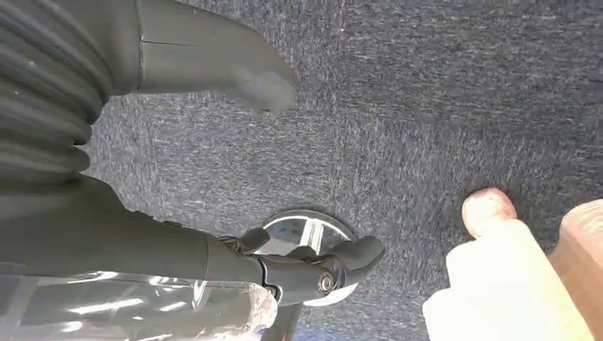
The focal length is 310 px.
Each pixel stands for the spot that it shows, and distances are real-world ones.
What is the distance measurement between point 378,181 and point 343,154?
4.43 inches

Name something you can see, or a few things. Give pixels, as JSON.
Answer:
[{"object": "glossy clear card", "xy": [142, 307]}]

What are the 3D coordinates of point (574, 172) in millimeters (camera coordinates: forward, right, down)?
(662, 591, 1)

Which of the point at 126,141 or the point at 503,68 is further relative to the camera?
the point at 126,141

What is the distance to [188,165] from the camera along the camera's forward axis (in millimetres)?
893

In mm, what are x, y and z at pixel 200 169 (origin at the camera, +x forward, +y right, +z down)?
(890, -296, -9)

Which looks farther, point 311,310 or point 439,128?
point 311,310

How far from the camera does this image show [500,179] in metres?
0.703

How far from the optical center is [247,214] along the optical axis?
36.19 inches

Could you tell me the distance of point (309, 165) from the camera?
31.62 inches

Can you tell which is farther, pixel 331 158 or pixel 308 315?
pixel 308 315

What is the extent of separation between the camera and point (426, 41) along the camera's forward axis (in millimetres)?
623

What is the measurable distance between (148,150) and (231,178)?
26.8 centimetres

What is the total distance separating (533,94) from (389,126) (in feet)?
0.949

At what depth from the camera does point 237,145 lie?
0.828 metres

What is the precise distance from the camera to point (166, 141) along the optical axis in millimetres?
874

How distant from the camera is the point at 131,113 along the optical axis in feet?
2.829

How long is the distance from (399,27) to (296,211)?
0.515m
